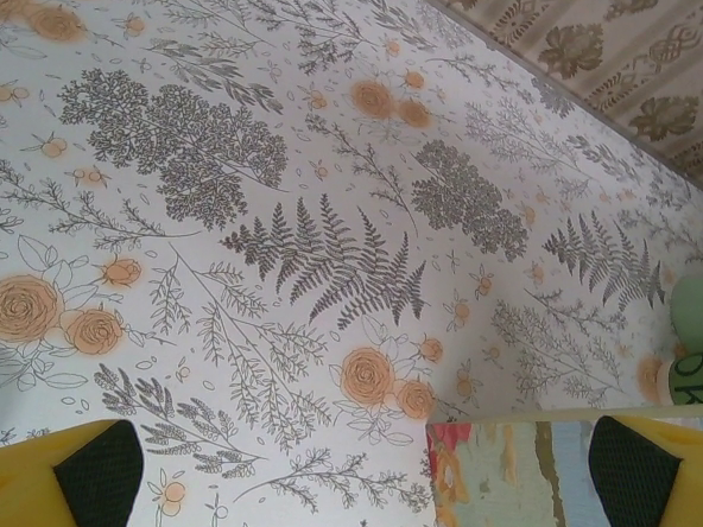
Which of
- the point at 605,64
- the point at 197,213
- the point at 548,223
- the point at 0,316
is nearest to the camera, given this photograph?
the point at 0,316

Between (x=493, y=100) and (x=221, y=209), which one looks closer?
(x=221, y=209)

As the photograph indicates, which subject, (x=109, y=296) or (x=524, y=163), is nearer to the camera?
(x=109, y=296)

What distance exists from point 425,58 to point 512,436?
1.174 feet

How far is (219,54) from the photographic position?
367mm

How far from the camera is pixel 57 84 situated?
0.31 metres

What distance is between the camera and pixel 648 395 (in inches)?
16.46

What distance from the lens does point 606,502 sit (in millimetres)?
89

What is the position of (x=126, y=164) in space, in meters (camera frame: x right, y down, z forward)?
(-0.152, -0.067, 0.312)

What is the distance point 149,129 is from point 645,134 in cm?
56.2

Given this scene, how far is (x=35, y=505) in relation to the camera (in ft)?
0.22

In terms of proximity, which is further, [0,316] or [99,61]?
[99,61]

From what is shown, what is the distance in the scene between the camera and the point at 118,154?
31.2cm

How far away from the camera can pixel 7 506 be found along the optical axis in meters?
0.06

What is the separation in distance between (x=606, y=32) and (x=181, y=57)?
427 millimetres

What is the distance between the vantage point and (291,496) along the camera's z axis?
283 mm

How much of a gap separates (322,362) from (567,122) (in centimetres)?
38.4

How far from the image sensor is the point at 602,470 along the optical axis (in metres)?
0.09

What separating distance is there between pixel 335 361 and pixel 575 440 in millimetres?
161

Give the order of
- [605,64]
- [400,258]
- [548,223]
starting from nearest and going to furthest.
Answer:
[400,258] < [548,223] < [605,64]

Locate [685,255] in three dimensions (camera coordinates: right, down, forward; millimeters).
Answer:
(370, -9, 504)

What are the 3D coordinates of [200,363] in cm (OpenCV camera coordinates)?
(-9.5, 6.3, 28.9)

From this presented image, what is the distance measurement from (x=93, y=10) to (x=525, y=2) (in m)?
0.41
